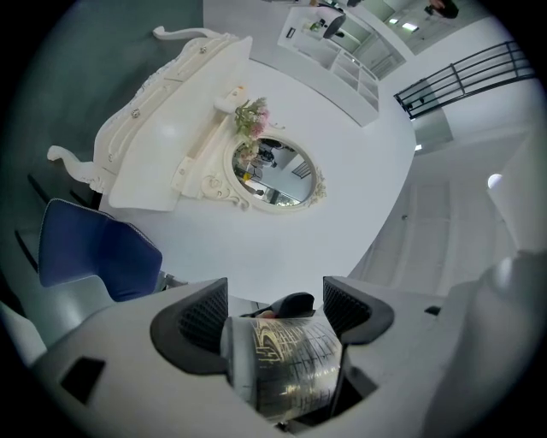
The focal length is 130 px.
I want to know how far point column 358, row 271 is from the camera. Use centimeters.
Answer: 342.0
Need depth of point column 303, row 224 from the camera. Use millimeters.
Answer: 830
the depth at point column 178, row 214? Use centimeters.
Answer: 62.7
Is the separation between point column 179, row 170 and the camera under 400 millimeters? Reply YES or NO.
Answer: NO
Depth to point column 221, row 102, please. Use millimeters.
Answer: 492
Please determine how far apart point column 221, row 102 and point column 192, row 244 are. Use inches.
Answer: 30.6
